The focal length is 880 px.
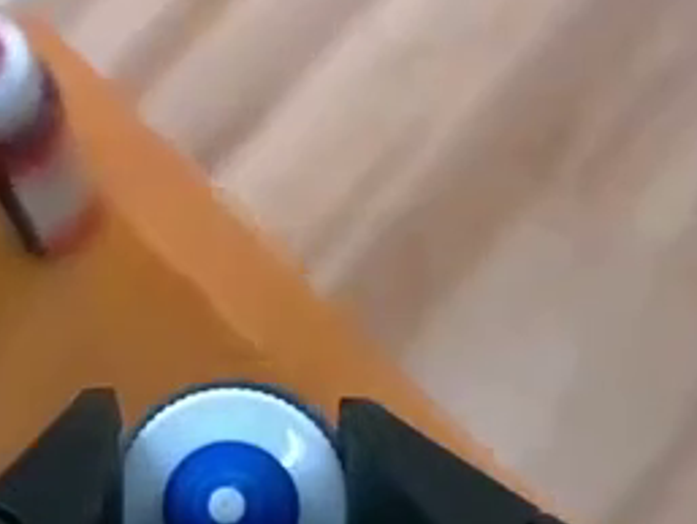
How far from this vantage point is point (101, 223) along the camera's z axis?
0.990 ft

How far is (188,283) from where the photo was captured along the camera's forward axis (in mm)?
297

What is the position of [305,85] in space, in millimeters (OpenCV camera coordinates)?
(-17, -66, 333)

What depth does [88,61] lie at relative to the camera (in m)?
0.329

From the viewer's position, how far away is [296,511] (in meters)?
0.090

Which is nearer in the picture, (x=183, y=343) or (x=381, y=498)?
(x=381, y=498)

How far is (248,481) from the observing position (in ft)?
0.288

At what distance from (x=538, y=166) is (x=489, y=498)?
25.8 cm

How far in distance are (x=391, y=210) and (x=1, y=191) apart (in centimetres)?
13.6

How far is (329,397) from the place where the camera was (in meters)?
0.289

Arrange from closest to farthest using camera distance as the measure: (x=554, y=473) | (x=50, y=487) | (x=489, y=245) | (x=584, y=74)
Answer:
(x=50, y=487)
(x=554, y=473)
(x=489, y=245)
(x=584, y=74)

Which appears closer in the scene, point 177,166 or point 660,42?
point 177,166

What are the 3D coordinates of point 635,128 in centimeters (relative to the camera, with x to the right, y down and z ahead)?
(9.9, -4.7, 33.8)

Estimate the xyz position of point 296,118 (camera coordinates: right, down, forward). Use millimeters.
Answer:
(-20, -53, 328)

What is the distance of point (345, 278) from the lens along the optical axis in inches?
12.11

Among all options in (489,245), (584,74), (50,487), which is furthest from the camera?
(584,74)

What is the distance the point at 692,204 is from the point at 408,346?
0.364 ft

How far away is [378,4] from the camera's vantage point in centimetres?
34.9

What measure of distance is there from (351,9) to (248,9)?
3.9 cm

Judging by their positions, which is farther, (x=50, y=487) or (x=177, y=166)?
(x=177, y=166)

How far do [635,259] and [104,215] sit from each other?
18.2 cm

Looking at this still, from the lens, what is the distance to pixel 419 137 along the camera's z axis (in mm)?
329

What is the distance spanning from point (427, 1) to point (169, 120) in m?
0.109
